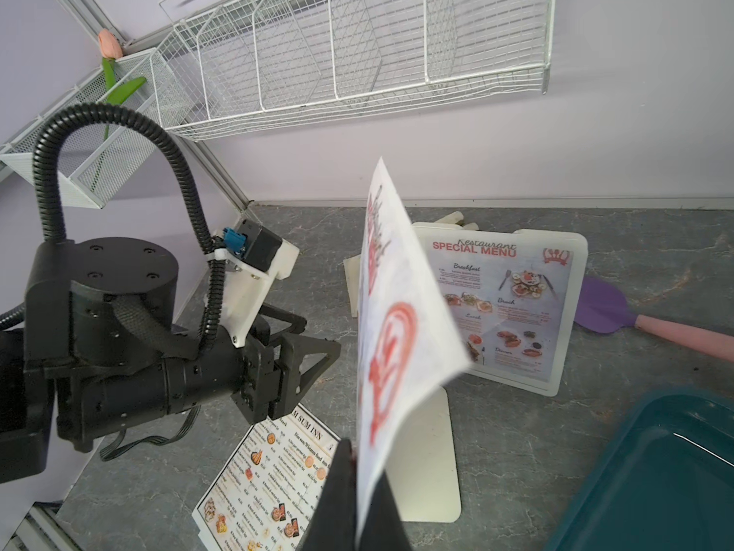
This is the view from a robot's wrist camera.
Work out how far the point at (361, 79) is from the camera's viewpoint. Reply in plain English.
Answer: The camera is 0.519 m from the point at (361, 79).
What depth does the camera see the point at (665, 365) at? Reply in plain English.
Answer: About 0.406 m from the camera.
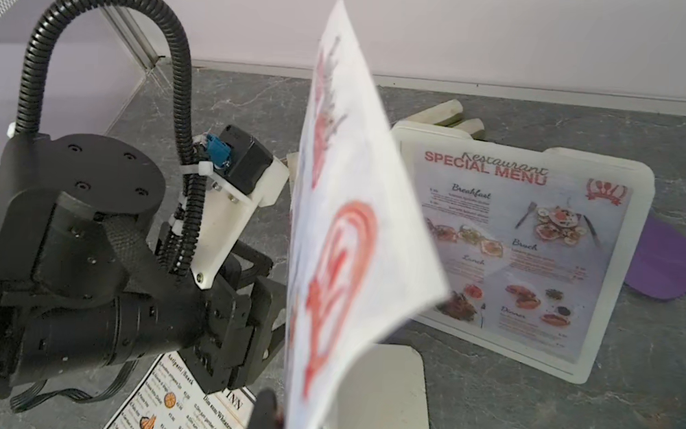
Work out how far the point at (501, 56) is from the camera's viewpoint. Reply in plain English.
Answer: The camera is 0.582 m from the point at (501, 56).
What depth does the camera see the point at (644, 337) at? Reply in plain English.
Answer: About 0.460 m from the camera.
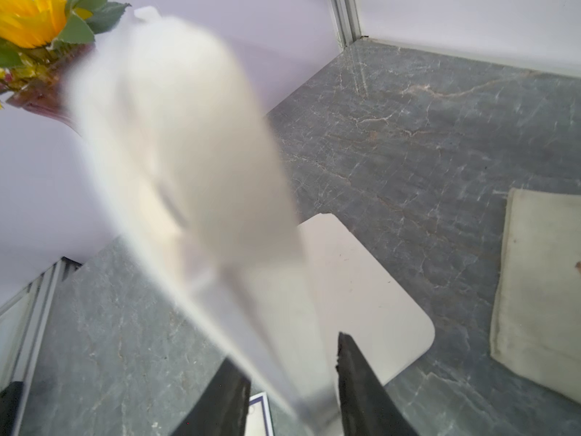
Work out how far the point at (576, 91) is from the camera's viewpoint. Reply in plain English.
Answer: The camera is 0.218 m from the point at (576, 91).
What depth does the camera see the point at (170, 340) at? Reply in plain English.
Answer: About 0.271 m from the camera.
